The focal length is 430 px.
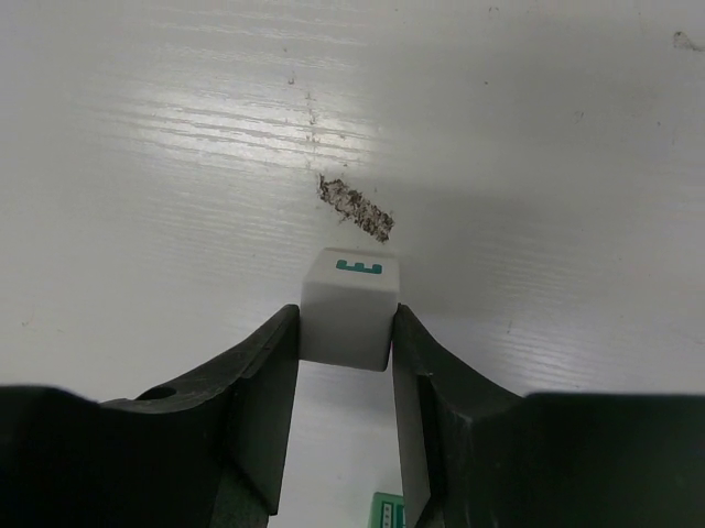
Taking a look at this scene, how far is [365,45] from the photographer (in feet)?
0.45

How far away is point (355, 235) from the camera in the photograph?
0.16 metres

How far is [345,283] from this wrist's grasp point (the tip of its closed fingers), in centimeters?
2.1

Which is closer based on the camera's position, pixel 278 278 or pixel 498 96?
pixel 498 96

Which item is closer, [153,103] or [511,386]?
[153,103]

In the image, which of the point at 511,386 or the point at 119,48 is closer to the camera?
the point at 119,48

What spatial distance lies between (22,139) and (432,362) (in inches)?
6.53

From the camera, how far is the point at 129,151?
0.15m

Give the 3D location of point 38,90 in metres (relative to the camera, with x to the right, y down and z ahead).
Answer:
(-0.114, -0.060, 0.150)

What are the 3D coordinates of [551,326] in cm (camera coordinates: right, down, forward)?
(7.1, 2.5, 16.2)

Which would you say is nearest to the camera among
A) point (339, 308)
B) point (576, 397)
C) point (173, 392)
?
point (576, 397)

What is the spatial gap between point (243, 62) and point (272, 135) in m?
0.03

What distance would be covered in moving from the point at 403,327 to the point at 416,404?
4.4 cm

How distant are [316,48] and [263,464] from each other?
0.402ft

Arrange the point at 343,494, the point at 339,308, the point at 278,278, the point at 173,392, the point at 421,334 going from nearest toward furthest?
1. the point at 173,392
2. the point at 421,334
3. the point at 339,308
4. the point at 278,278
5. the point at 343,494

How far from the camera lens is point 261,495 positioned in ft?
0.30

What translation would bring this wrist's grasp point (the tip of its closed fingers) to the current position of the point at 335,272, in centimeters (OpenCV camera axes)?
(-0.3, -1.5, -1.0)

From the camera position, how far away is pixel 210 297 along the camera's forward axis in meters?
0.17

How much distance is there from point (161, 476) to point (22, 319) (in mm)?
171

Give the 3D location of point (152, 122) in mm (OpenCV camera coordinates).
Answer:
(-74, -49, 151)

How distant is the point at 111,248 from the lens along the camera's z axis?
166 millimetres

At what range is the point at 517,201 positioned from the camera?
0.15 meters

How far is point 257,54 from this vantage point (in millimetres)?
141

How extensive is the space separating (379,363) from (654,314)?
105 mm

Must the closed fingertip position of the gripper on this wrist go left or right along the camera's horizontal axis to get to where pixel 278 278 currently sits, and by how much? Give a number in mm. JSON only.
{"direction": "left", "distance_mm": 26}

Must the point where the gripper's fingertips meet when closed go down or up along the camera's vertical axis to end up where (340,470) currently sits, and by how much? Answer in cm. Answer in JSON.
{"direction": "down", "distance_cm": 7.3}

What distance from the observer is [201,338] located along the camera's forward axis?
0.17 m
